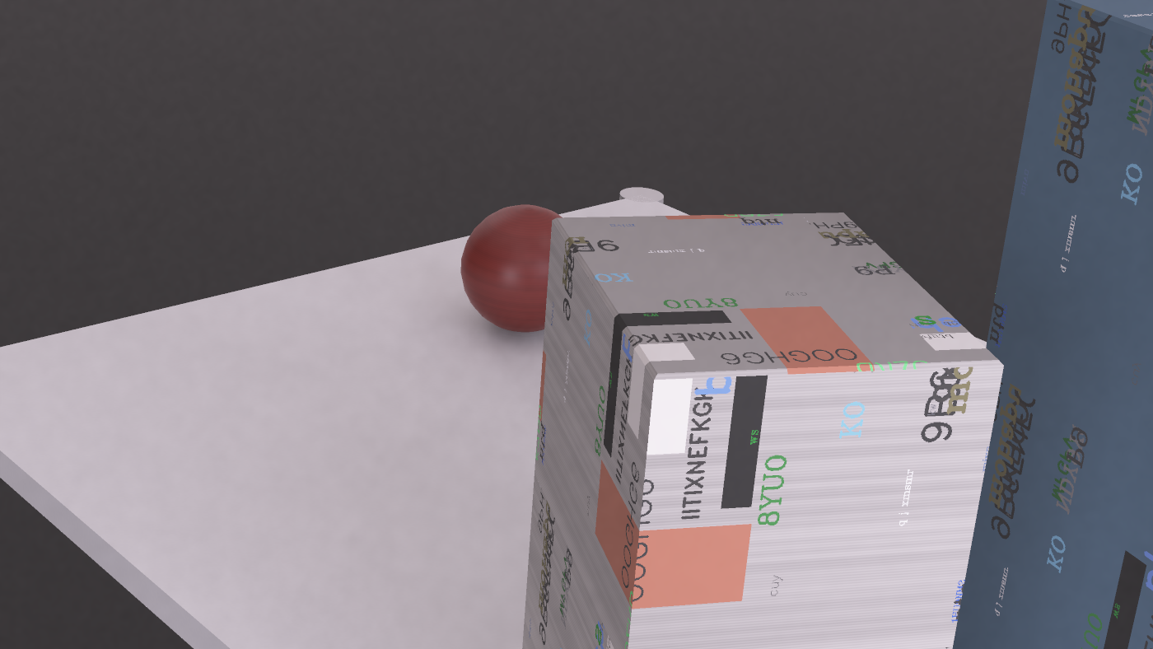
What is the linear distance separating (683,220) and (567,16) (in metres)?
3.134

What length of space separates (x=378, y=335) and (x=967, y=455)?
30.3 cm

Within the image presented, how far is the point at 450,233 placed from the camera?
7.714 feet

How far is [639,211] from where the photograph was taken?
73.1 cm

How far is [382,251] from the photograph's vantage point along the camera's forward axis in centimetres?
227.6

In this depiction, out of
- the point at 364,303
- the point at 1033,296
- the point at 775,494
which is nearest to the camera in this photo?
the point at 775,494

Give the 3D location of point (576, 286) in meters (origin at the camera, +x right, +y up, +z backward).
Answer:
(0.000, 0.008, -0.359)

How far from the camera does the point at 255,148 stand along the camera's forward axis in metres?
2.609

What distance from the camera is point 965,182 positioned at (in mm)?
2698

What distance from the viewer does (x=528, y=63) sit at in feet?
10.271

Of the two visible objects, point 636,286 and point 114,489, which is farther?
point 114,489

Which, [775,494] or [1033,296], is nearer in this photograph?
[775,494]

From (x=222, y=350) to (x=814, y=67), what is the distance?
2759mm

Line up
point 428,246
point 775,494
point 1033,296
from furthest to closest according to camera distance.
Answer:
point 428,246 > point 1033,296 > point 775,494

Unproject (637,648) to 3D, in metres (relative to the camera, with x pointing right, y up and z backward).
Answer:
(0.011, -0.059, -0.332)

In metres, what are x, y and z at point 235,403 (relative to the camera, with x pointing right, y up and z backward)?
(-0.103, -0.024, -0.548)

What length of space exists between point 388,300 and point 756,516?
321mm

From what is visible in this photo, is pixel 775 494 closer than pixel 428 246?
Yes

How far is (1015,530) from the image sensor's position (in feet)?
1.302

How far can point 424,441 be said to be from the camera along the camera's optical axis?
53.4 centimetres

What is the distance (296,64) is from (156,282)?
0.971m

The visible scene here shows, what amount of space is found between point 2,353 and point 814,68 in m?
2.775

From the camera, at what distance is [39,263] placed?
2.161 m
